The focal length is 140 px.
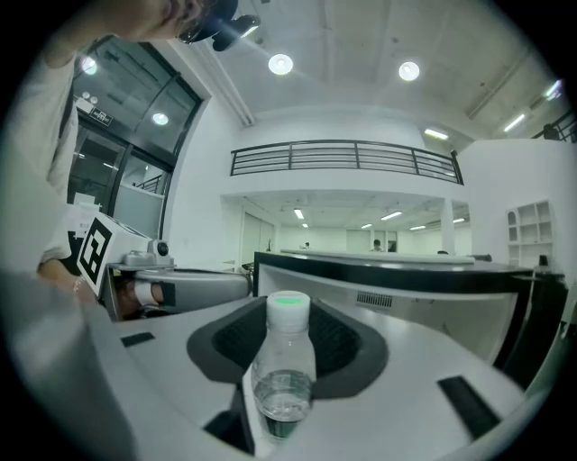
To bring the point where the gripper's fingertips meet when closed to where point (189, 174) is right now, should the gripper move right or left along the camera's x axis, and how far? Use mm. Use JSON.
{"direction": "left", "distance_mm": 1929}

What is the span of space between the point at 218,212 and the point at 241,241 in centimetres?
131.5

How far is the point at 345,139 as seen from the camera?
2835mm

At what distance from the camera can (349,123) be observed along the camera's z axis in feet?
9.444

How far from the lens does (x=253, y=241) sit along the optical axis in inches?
207.50

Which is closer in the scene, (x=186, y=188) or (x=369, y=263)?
(x=369, y=263)

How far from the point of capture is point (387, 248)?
634.8 cm

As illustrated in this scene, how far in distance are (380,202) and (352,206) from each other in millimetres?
854

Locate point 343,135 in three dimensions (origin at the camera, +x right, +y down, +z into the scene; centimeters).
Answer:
(129.5, -240.6, 286.0)

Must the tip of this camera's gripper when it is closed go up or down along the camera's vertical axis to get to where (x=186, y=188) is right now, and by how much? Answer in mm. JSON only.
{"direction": "up", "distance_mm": 843}

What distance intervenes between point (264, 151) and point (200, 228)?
7.844ft

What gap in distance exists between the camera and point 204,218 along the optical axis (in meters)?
2.614

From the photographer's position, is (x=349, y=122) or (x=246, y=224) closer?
(x=349, y=122)

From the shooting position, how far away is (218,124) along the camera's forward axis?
2573 millimetres

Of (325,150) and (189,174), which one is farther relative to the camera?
(325,150)

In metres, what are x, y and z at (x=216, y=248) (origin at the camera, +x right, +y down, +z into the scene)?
(-1.828, 0.418, 3.056)

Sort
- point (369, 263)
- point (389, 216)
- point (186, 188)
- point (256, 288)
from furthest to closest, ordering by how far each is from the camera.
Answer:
point (389, 216), point (186, 188), point (256, 288), point (369, 263)

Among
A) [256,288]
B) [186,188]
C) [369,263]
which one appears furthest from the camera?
[186,188]

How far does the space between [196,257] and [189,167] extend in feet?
5.857

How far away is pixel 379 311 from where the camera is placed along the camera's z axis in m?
0.274

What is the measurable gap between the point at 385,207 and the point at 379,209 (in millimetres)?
213

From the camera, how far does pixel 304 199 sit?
347.2 centimetres

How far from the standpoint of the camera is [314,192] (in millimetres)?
2749

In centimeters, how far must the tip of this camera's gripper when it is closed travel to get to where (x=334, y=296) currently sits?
31.7

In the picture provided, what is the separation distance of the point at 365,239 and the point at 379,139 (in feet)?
16.803

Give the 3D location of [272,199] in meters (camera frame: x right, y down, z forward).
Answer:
(-0.585, -0.993, 4.144)

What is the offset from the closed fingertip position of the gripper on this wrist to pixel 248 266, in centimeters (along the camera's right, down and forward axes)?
(-152.8, 123.1, 450.6)
